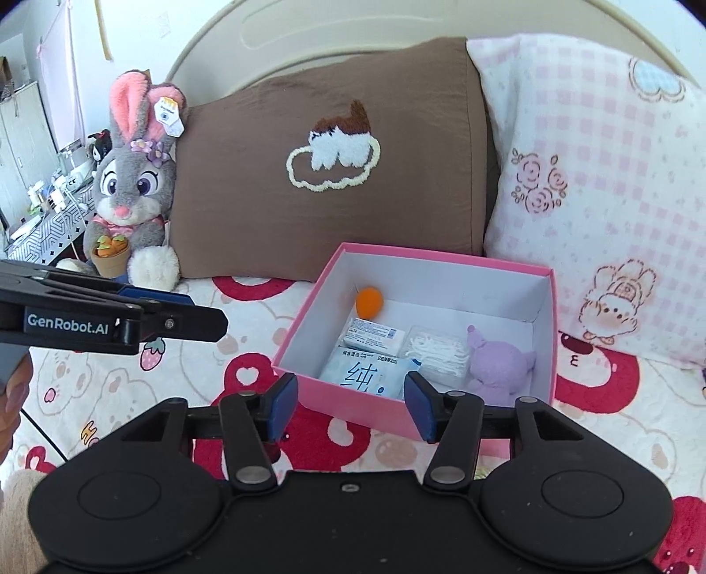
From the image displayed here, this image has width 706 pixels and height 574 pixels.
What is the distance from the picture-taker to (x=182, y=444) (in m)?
0.07

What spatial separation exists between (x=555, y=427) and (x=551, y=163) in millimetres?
337

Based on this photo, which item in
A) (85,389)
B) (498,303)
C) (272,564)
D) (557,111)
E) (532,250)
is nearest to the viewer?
(272,564)

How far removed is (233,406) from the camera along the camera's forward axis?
88 mm

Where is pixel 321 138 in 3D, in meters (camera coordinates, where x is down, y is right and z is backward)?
(-0.229, -0.038, -0.407)

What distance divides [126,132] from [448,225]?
649 mm

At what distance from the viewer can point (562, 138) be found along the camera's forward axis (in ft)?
0.87

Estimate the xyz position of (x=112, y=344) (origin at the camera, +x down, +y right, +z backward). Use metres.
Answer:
(0.015, -0.092, -0.103)

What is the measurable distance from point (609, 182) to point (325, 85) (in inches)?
15.31

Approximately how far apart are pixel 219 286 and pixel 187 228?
13.7cm

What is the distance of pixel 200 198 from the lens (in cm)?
55.9

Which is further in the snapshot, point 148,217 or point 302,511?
point 148,217

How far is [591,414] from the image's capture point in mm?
314

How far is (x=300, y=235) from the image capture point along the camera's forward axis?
491 mm

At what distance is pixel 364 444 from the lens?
0.37 m

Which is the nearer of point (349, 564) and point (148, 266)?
point (349, 564)

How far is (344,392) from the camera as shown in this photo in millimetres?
314

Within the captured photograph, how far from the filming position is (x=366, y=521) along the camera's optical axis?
0.150 ft

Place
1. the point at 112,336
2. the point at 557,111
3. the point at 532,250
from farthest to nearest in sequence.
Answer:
the point at 532,250 → the point at 557,111 → the point at 112,336

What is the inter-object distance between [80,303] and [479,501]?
130mm

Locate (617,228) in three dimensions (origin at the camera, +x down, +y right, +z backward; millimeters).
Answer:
(-89, 310, -280)

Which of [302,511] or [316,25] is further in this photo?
[316,25]

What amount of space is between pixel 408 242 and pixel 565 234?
0.671 feet
